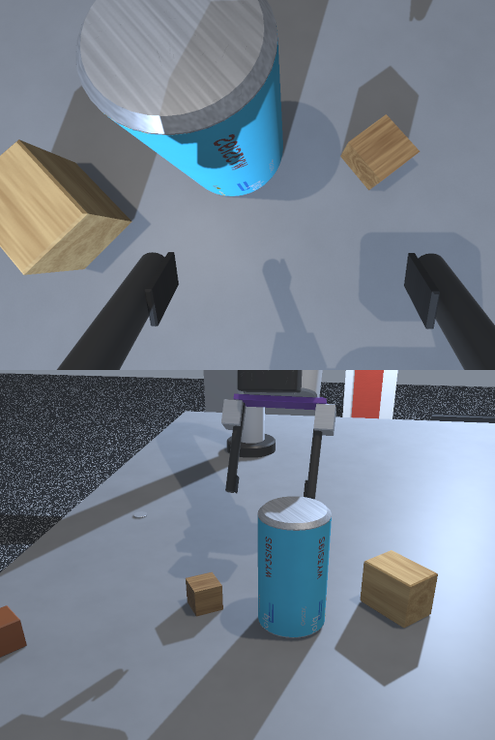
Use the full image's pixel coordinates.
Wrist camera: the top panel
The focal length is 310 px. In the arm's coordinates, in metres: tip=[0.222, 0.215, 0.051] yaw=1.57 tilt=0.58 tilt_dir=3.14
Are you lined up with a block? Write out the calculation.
Block: pixel (50, 211)
Going straight down, the gripper lands at: (288, 259)
Error right in the picture ≈ -0.120 m
Error up in the picture ≈ 0.023 m
Picture right, in the arm's axes = (cos(yaw), sin(yaw)) = (cos(1.57), sin(1.57)) = (0.001, 1.000)
Picture up, in the arm's axes = (-sin(yaw), cos(yaw)) = (-1.000, 0.001)
Move = error right × picture right + error up × picture up = -0.120 × (0.001, 1.000) + 0.023 × (-1.000, 0.001) = (-0.023, -0.120) m
Goal = tip + move = (0.222, 0.215) + (-0.023, -0.120) = (0.199, 0.095) m
Length of the move = √((-0.023)² + (-0.120)²) = 0.122 m
Lined up (within 0.02 m)? 0.122 ≥ 0.02, so no
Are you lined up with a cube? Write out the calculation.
Cube: pixel (378, 151)
Going straight down, the gripper lands at: (288, 259)
Error right in the picture ≈ 0.052 m
Error up in the picture ≈ 0.061 m
Picture right, in the arm's axes = (cos(yaw), sin(yaw)) = (cos(1.57), sin(1.57)) = (0.001, 1.000)
Picture up, in the arm's axes = (-sin(yaw), cos(yaw)) = (-1.000, 0.001)
Move = error right × picture right + error up × picture up = 0.052 × (0.001, 1.000) + 0.061 × (-1.000, 0.001) = (-0.061, 0.052) m
Goal = tip + move = (0.222, 0.215) + (-0.061, 0.052) = (0.161, 0.267) m
Length of the move = √((-0.061)² + 0.052²) = 0.080 m
Lined up (within 0.02 m)? 0.080 ≥ 0.02, so no
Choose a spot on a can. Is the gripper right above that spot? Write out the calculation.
Can: pixel (189, 69)
Going straight down, the gripper lands at: (288, 259)
Error right in the picture ≈ -0.030 m
Error up in the picture ≈ 0.058 m
Picture right, in the arm's axes = (cos(yaw), sin(yaw)) = (cos(1.57), sin(1.57)) = (0.001, 1.000)
Picture up, in the arm's axes = (-sin(yaw), cos(yaw)) = (-1.000, 0.001)
Move = error right × picture right + error up × picture up = -0.030 × (0.001, 1.000) + 0.058 × (-1.000, 0.001) = (-0.058, -0.030) m
Goal = tip + move = (0.222, 0.215) + (-0.058, -0.030) = (0.164, 0.185) m
Length of the move = √((-0.058)² + (-0.030)²) = 0.065 m
Lined up (within 0.02 m)? 0.065 ≥ 0.02, so no
